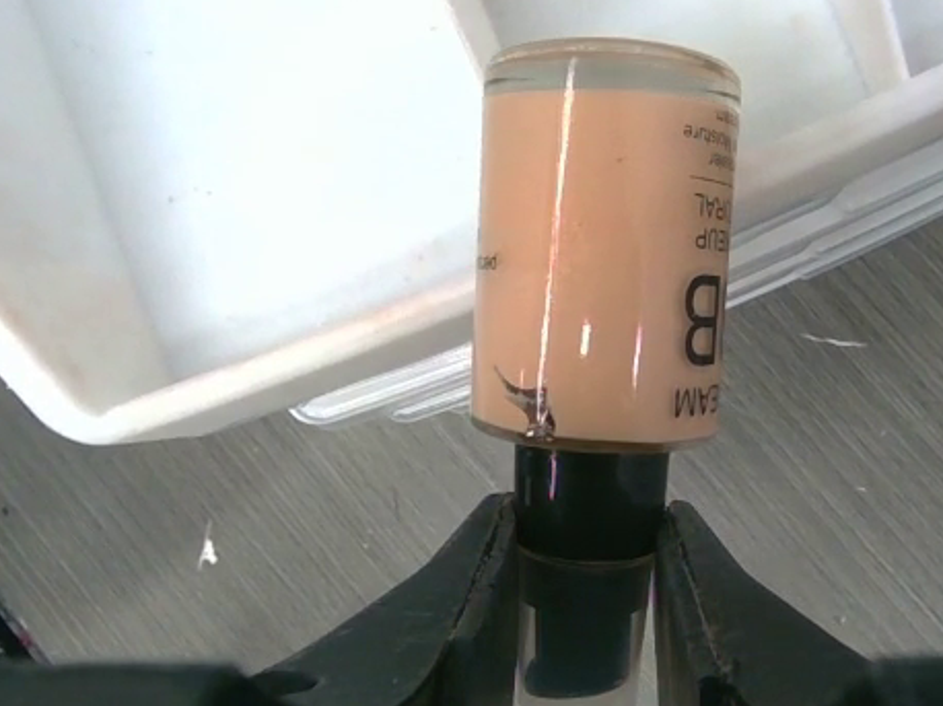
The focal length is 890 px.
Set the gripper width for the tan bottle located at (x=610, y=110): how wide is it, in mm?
about 33 mm
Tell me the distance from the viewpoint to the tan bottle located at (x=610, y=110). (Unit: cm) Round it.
about 11 cm
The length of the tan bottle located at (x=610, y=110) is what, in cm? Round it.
about 5 cm
